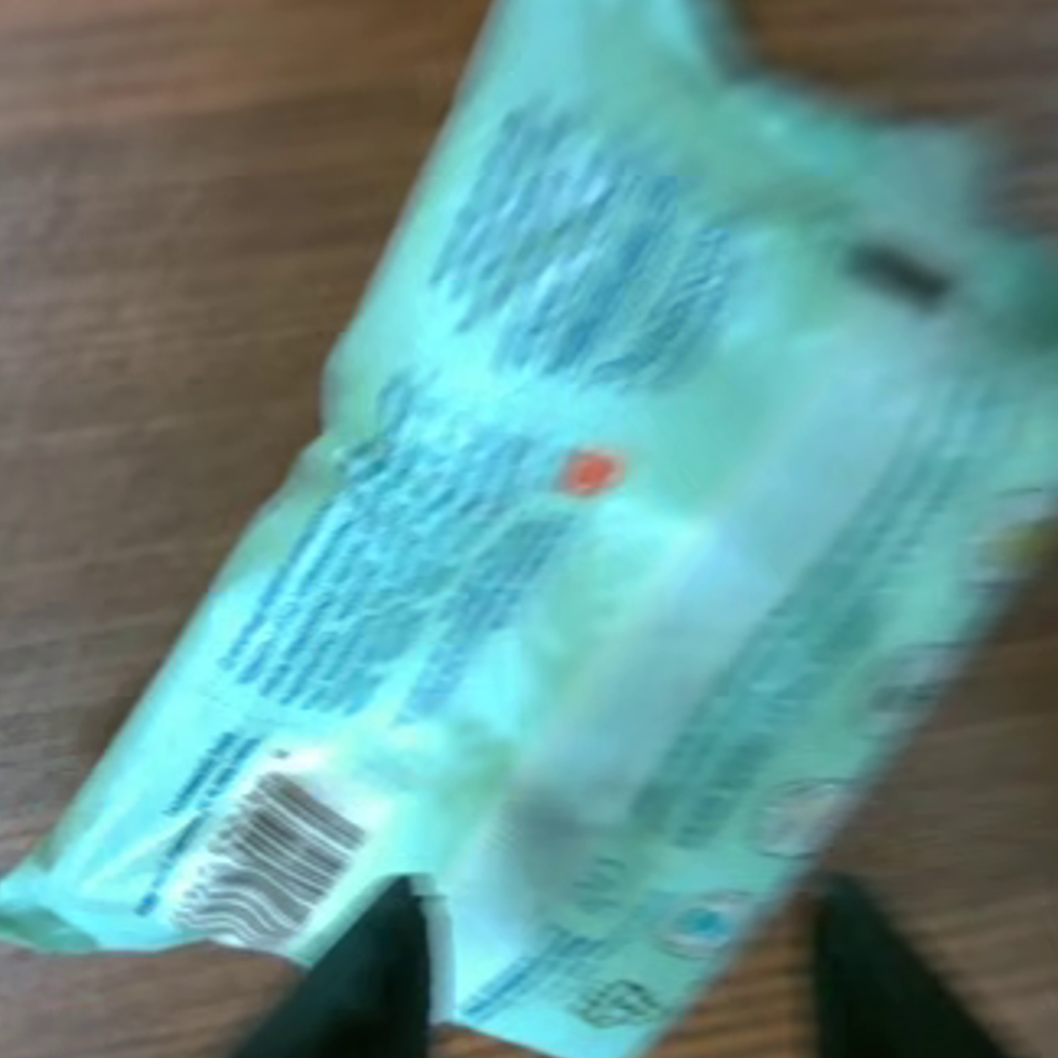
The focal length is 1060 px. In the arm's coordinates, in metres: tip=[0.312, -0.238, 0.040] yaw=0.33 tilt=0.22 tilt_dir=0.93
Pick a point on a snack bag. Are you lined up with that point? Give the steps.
Snack bag: at (730, 392)
Going straight down, the gripper lands at: (578, 776)
Error right in the image ≈ 0.015 m
Error up in the image ≈ 0.044 m
Image right, in the arm's axes = (cos(yaw), sin(yaw)) = (cos(0.33), sin(0.33)) = (0.946, 0.324)
Image up, in the arm's axes = (-sin(yaw), cos(yaw)) = (-0.324, 0.946)
Move = error right × image right + error up × image up = 0.015 × (0.946, 0.324) + 0.044 × (-0.324, 0.946) = (0.000, 0.046) m
New position = tip + move = (0.312, -0.238) + (0.000, 0.046) = (0.312, -0.192) m
Distance to move = √(0.000² + 0.046²) = 0.046 m
Lined up (within 0.02 m)? 0.046 ≥ 0.02, so no
